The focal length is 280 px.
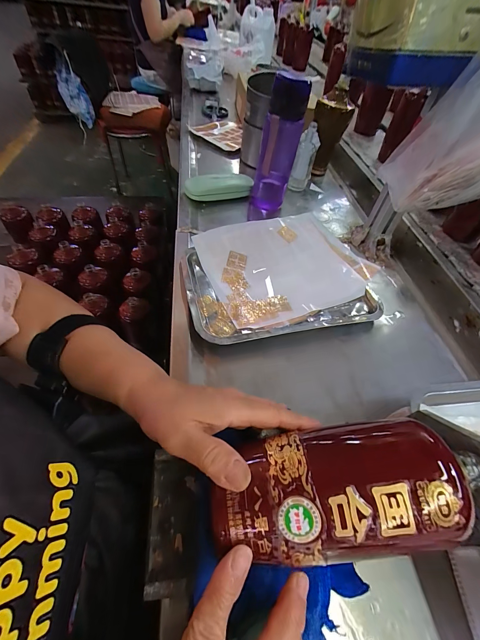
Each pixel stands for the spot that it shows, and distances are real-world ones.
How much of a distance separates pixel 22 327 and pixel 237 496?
257 millimetres

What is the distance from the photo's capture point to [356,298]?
0.469 metres

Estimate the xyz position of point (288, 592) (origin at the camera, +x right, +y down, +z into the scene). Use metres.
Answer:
(0.030, 0.167, 0.171)

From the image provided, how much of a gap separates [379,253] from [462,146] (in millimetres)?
246

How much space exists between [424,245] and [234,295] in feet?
1.294

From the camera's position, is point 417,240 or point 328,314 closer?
point 328,314

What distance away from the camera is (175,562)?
0.226m

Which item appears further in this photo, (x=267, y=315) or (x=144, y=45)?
(x=144, y=45)

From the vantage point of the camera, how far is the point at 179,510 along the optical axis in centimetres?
25.0

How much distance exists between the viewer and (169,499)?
0.255 m

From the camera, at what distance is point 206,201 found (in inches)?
23.79

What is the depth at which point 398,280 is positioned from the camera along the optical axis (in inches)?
21.06

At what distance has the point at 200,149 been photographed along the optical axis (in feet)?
2.694

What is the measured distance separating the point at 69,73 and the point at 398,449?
1.724 meters

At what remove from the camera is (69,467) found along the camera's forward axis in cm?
20.3

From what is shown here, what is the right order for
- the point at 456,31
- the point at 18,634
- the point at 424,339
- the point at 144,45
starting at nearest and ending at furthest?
the point at 18,634
the point at 456,31
the point at 424,339
the point at 144,45

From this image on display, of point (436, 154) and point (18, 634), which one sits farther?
point (436, 154)

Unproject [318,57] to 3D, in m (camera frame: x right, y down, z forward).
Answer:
(0.501, -1.671, 1.776)

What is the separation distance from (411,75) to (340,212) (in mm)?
330

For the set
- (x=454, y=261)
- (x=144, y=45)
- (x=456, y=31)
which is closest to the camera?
(x=456, y=31)

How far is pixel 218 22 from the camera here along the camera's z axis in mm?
1630

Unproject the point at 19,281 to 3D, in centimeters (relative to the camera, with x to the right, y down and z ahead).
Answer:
(-22.9, -4.0, 29.0)

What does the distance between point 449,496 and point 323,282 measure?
37.7cm
